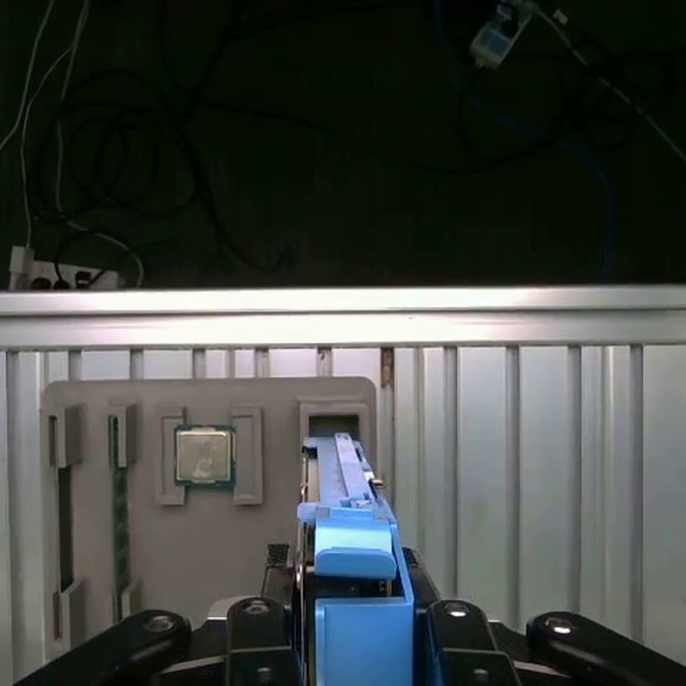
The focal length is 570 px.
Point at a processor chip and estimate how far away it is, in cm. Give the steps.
Pixel: (205, 458)
Endpoints: (202, 487), (204, 425)
Size in pixels = sqrt((204 - 202)^2 + (487 - 425)^2) = 62 px
Real size: about 3.7 cm
Distance = focal length * real size / size in pixels = 570 * 3.7 / 62 = 34.0 cm
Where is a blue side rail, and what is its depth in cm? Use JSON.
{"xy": [359, 573], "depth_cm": 12.4}
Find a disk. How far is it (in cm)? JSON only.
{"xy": [348, 493], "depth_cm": 16.2}
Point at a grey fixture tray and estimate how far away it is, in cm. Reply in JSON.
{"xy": [210, 573], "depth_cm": 35.1}
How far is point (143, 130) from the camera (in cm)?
119.7
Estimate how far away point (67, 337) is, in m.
0.360
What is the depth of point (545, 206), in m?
1.204
